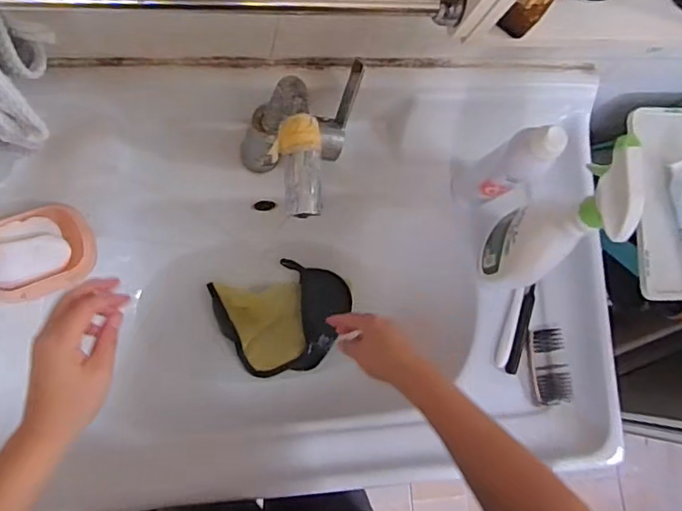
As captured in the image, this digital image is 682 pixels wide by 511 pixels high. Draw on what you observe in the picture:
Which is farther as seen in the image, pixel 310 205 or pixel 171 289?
pixel 171 289

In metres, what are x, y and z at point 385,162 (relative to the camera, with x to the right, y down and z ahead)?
(0.056, -0.120, 0.732)

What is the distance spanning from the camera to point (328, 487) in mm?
693

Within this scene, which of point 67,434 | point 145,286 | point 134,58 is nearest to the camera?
point 67,434

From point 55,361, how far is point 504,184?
1.605ft

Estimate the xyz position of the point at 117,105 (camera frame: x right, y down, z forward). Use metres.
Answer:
(-0.244, -0.163, 0.584)

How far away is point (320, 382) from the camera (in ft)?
2.433

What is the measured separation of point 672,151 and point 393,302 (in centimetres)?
42.1

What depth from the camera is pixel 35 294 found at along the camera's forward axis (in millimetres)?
574

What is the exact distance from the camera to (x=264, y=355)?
738 mm

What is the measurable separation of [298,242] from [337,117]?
0.199 meters

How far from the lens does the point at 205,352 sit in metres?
0.710

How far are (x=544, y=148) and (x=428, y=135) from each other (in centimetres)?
18.6

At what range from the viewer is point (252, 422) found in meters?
0.706

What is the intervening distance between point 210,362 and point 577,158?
537 millimetres

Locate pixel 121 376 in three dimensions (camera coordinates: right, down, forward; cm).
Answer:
(-27.0, 14.9, 63.9)

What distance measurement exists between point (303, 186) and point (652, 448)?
1.619 meters

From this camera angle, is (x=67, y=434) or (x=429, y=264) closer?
(x=67, y=434)

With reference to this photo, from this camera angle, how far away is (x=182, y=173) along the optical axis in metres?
0.667

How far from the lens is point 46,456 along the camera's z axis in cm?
39.1

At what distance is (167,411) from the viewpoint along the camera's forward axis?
66.4 centimetres

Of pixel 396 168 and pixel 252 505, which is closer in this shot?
pixel 252 505

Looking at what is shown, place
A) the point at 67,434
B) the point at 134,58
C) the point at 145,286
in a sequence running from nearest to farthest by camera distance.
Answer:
the point at 67,434, the point at 134,58, the point at 145,286
